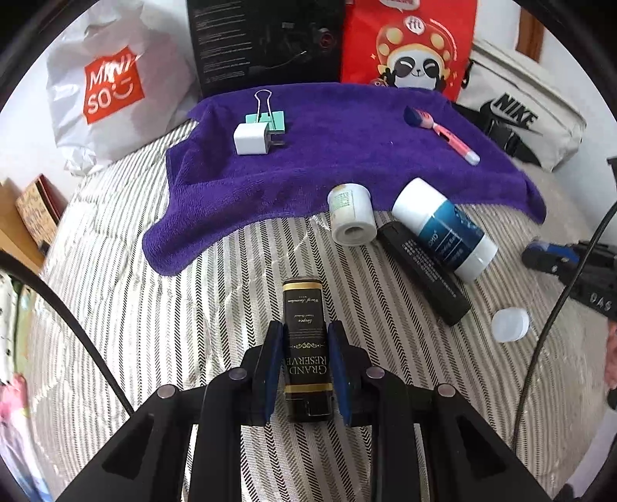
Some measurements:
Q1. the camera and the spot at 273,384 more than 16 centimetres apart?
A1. No

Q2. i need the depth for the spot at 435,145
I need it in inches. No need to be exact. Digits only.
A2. 9

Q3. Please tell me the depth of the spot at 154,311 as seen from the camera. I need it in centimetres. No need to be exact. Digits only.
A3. 13

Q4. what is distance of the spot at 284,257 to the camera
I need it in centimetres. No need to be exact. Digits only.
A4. 15

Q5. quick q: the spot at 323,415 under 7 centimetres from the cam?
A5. No

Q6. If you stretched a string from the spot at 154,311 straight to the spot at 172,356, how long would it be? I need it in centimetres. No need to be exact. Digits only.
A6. 4

